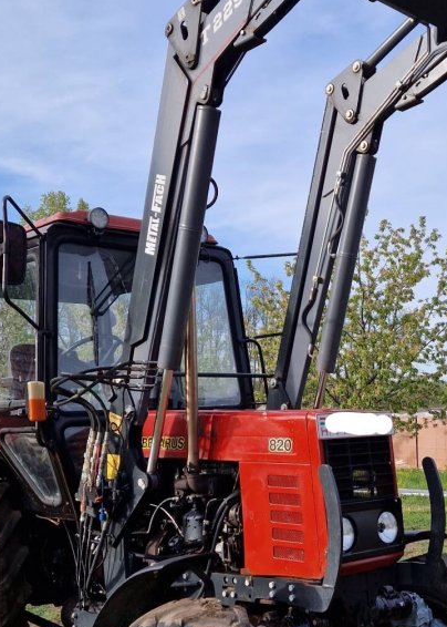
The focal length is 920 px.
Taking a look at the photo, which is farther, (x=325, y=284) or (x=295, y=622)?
(x=325, y=284)

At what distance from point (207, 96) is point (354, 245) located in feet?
4.11

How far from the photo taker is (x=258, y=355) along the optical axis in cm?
533

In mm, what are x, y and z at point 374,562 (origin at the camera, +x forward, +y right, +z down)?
(3981, 661, 1087)

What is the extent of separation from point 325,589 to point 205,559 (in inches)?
27.2

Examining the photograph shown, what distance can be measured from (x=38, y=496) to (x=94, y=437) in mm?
650

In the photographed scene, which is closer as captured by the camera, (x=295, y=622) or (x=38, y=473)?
(x=295, y=622)

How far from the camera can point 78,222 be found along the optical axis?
4.96 m

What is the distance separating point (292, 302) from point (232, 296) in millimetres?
590

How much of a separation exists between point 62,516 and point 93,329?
97 cm

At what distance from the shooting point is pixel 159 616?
352cm

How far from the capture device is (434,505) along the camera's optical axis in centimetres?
425

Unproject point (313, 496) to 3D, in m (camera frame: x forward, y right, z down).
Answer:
(3.69, 0.36, 0.74)

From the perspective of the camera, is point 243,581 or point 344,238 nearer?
point 243,581

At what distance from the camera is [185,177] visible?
13.9 ft

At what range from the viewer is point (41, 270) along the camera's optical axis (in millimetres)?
4797

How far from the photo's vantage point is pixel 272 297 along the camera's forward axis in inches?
658

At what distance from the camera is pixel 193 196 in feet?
13.4

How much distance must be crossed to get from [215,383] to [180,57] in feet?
5.95

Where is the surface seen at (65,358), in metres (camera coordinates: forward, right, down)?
(4.77, -0.81, 0.23)

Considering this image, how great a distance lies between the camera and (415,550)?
932 cm
